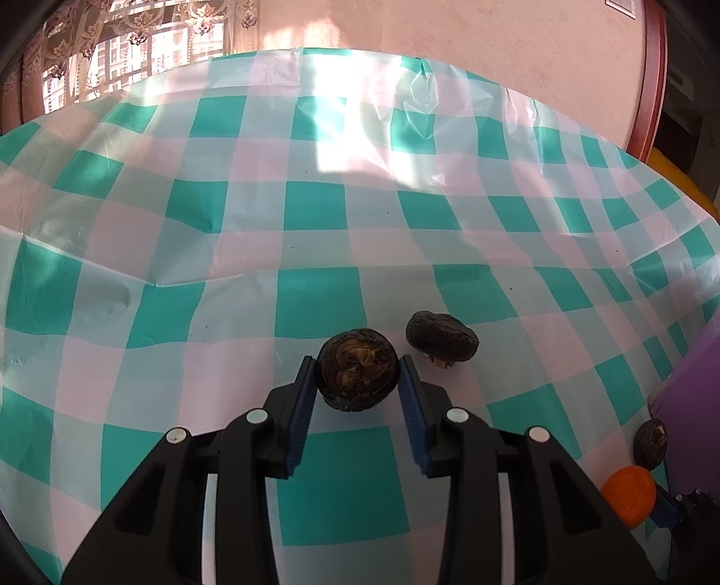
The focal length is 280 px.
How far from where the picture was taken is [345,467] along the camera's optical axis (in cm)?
11.1

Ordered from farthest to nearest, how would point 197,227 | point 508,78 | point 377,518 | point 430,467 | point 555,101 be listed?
point 508,78 > point 555,101 > point 197,227 > point 377,518 > point 430,467

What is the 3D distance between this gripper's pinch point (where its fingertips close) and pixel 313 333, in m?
0.045

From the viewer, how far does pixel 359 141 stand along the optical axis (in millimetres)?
271

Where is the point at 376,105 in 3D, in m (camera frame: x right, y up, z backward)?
(0.020, 0.215, -0.261)

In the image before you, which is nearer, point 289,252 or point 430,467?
point 430,467

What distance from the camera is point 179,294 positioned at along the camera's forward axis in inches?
6.82

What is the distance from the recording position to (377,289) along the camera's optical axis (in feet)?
0.631

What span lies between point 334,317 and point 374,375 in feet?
0.236

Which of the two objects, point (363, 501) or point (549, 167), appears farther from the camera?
point (549, 167)

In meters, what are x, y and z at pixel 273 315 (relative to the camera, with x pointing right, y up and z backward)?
(-0.054, -0.012, -0.170)

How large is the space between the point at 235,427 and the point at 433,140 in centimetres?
33.6

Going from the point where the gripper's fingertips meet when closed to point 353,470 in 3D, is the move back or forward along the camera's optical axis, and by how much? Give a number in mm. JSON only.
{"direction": "back", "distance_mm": 20}

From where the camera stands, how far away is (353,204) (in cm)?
25.4

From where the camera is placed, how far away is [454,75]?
0.249 m

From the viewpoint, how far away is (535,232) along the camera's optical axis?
269mm

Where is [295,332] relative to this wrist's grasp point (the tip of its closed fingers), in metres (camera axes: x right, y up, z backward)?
(-0.038, 0.013, -0.032)

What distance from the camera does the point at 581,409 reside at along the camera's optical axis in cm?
13.0

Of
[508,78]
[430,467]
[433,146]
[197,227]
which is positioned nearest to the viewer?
[430,467]

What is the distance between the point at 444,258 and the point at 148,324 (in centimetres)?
23.4

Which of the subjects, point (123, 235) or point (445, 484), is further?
point (123, 235)

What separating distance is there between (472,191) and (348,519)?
12.89 inches

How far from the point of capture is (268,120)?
0.243m

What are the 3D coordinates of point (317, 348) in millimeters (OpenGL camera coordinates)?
(-24, -30, -157)

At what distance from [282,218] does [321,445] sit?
0.189 metres

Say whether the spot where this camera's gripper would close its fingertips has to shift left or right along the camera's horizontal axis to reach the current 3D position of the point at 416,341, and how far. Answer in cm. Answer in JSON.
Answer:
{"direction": "right", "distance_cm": 2.9}

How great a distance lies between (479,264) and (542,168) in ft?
0.767
